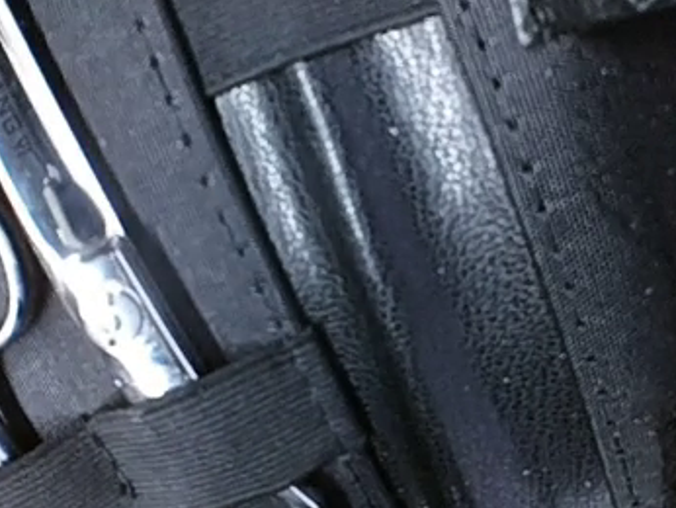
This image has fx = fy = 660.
What distance is the spot at pixel (153,483) from the camera at? No need to be exact.

4 inches.

Looking at this photo, is the spot at pixel (487,477) farther from the camera than the spot at pixel (647,139)? Return a boolean.

True

Let me know the depth of the spot at pixel (139,10). No need to be exact.

3 inches.

what's the real distance the spot at pixel (391,217) to the spot at pixel (153,483)
No need to be exact.

2 inches.

